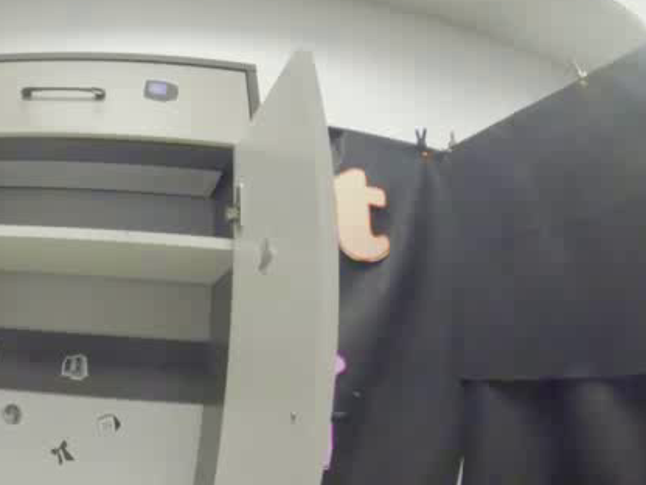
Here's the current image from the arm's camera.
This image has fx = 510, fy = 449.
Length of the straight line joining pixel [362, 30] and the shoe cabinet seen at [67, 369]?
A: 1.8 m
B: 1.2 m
A

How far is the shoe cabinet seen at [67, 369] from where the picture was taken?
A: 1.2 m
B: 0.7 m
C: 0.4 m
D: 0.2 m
B

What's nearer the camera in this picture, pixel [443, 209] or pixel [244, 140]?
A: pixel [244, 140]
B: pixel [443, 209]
A

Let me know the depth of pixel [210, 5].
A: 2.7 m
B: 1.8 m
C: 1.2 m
B

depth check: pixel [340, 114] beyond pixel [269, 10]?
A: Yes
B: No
B

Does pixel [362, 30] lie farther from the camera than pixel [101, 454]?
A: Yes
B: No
A

